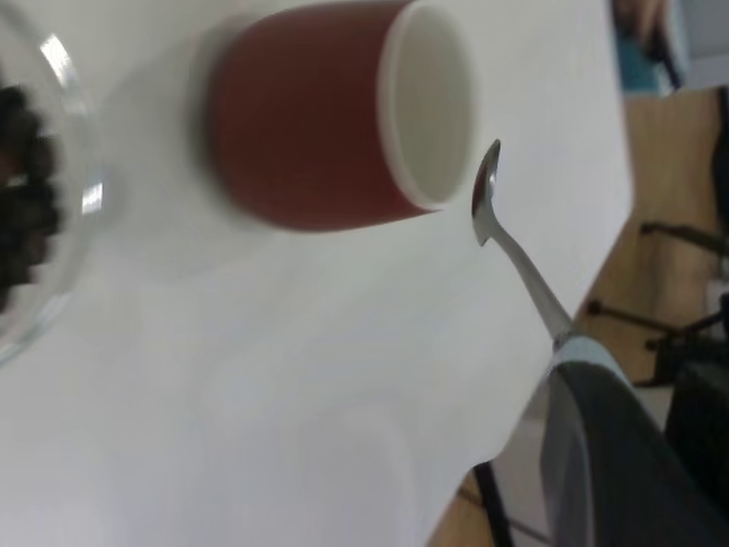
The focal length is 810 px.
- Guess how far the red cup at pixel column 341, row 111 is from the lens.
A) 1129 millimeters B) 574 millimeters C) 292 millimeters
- C
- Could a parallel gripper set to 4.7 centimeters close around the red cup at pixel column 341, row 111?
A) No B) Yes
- A
